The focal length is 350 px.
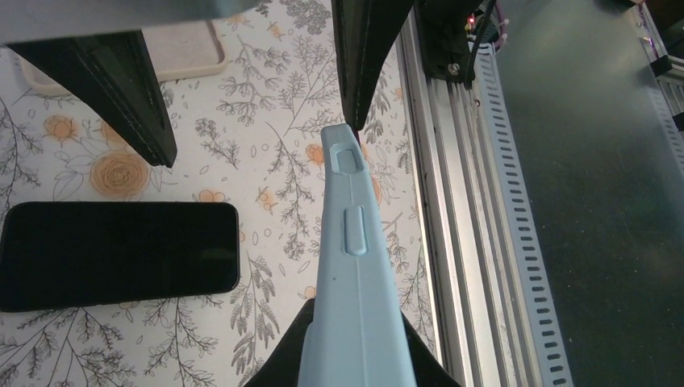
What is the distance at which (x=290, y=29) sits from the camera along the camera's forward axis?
373 millimetres

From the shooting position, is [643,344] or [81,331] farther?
[643,344]

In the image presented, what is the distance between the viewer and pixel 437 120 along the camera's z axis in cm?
40.2

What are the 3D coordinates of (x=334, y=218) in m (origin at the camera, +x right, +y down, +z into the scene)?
(-0.002, 0.006, 0.076)

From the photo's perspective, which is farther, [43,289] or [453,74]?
[453,74]

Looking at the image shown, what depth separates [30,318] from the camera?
0.221m

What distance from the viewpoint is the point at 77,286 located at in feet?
0.750

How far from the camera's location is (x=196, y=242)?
265mm

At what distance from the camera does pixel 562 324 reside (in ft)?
1.200

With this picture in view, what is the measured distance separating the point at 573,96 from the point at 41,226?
63.4 cm

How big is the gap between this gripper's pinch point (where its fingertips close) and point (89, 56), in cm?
10.3

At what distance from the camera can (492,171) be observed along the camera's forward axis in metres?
0.404

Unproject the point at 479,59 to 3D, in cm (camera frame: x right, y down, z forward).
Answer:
(18.1, -17.8, 46.3)

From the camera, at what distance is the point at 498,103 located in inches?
17.63

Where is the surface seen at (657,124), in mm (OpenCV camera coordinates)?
(515, -111, 566)

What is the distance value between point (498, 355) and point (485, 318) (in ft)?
0.113

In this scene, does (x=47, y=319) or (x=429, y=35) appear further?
(x=429, y=35)

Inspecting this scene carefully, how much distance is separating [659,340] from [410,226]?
34.1 cm

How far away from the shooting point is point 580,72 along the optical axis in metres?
0.539

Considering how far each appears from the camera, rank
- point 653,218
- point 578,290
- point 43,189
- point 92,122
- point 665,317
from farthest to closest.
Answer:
point 653,218
point 665,317
point 578,290
point 92,122
point 43,189

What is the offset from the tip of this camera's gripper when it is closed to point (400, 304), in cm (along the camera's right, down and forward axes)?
(4.9, 6.6, 21.8)

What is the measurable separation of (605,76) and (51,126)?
726mm

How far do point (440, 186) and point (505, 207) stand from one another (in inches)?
3.37

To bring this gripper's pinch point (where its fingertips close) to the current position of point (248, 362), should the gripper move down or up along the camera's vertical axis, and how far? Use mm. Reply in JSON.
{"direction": "down", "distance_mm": 91}

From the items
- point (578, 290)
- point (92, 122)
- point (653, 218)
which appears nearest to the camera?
point (92, 122)

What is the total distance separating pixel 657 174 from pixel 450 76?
374mm

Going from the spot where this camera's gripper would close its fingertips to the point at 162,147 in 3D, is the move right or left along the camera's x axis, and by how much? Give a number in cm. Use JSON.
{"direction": "left", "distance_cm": 7.0}
